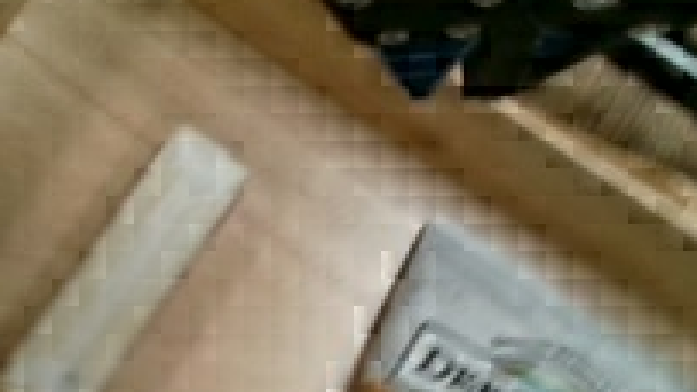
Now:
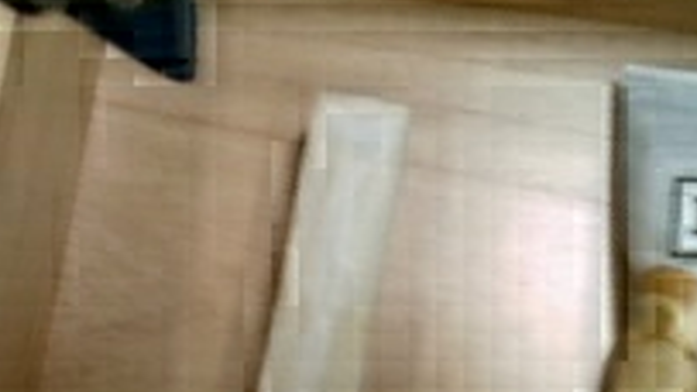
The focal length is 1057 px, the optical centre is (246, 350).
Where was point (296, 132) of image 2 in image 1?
[159, 144]
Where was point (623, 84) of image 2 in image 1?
[427, 228]
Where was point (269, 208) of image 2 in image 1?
[111, 193]
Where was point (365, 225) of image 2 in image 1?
[172, 245]
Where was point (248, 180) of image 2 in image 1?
[105, 162]
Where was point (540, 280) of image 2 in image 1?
[298, 350]
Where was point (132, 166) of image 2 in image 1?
[13, 105]
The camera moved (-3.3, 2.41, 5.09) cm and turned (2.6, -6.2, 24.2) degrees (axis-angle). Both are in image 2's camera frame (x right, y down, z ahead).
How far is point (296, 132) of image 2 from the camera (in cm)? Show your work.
Same point in image 1: (159, 144)
Lens distortion: small
Corrected for the turn = (159, 144) rotated by (-2.6, 6.2, -24.2) degrees = (205, 223)
Parallax in x = 205 - 296 = -91 px
Pixels from centre = 205 - 246 = -41 px
Depth = (focal length * move right - pixels from centre * move ahead) / parallax = (1057 * (-3.3) - (-41) * 5.09) / (-91) = (-3488.1 - (-208.69)) / (-91) = -3279.41 / (-91) = 36.0 cm
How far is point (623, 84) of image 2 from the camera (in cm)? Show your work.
Same point in image 1: (427, 228)
Lens distortion: small
Corrected for the turn = (427, 228) rotated by (-2.6, 6.2, -24.2) degrees = (485, 184)
Parallax in x = 485 - 623 = -138 px
Pixels from centre = 485 - 246 = 239 px
Depth = (focal length * move right - pixels from centre * move ahead) / parallax = (1057 * (-3.3) - 239 * 5.09) / (-138) = (-3488.1 - 1216.51) / (-138) = -4704.61 / (-138) = 34.1 cm
